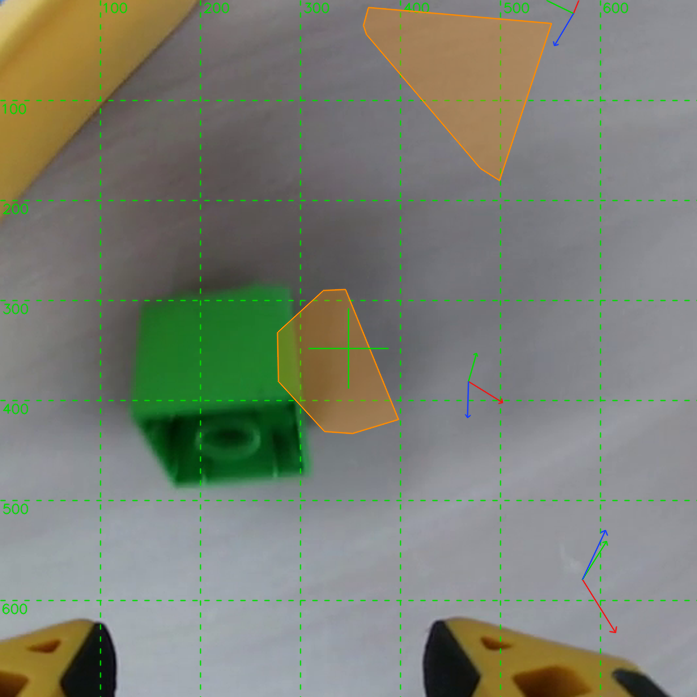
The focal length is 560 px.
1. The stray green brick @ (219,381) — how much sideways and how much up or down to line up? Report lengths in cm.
The move is 1.3cm left and 3.9cm up.
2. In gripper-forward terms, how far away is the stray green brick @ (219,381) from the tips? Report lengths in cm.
About 2.9cm.
